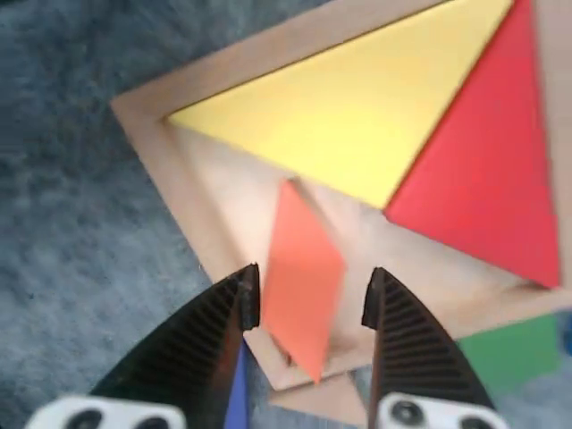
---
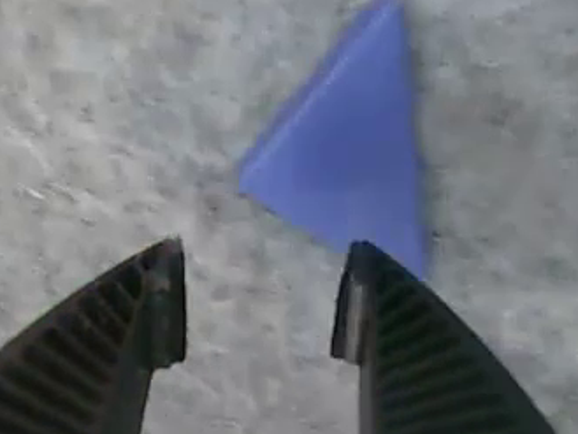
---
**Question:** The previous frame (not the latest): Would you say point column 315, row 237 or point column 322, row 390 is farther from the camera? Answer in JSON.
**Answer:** {"estimate": "point column 322, row 390"}

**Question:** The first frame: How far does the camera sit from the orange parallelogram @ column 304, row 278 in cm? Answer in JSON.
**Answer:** {"estimate_cm": 14.4}

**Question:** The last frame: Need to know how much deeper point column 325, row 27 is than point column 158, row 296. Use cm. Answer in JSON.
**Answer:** {"estimate_cm": 2.6}

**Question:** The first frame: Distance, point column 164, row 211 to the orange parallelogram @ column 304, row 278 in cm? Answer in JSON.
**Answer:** {"estimate_cm": 5.5}

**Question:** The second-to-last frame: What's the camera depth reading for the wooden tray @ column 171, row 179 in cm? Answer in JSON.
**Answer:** {"estimate_cm": 12.9}

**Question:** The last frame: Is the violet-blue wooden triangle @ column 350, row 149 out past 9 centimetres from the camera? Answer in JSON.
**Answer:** {"estimate": true}

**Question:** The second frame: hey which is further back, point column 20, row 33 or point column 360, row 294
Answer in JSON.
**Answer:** {"estimate": "point column 20, row 33"}

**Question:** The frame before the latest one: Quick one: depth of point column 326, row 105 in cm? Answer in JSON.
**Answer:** {"estimate_cm": 11.6}

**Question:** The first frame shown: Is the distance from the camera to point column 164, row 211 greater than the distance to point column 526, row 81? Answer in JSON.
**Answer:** {"estimate": true}

